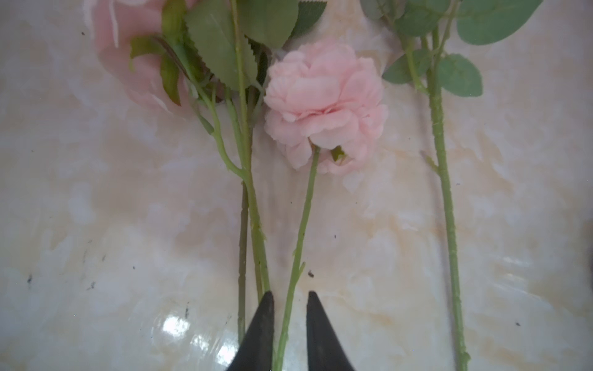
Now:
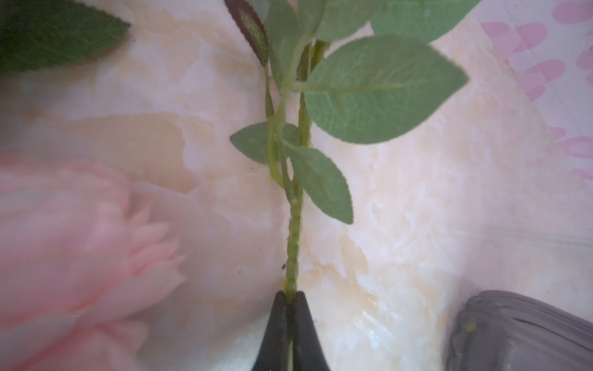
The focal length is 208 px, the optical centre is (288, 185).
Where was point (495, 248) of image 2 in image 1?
out of view
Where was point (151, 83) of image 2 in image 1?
[367, 36]
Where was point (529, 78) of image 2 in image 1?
out of view
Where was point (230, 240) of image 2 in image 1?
[404, 119]
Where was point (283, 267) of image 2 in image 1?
[436, 142]
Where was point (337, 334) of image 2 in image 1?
[476, 198]
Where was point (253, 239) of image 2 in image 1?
[417, 120]
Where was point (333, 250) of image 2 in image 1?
[471, 139]
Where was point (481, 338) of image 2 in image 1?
out of view
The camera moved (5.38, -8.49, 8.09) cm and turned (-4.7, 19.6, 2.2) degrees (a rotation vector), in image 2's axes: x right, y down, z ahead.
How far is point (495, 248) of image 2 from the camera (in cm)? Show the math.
In image 1: out of view, so can't triangulate
Depth by eye ≈ 18.7 cm
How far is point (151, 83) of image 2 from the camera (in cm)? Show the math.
In image 1: (367, 36)
Lens distortion: small, but non-square pixels can throw off triangulation
Depth by eye ≈ 8.0 cm
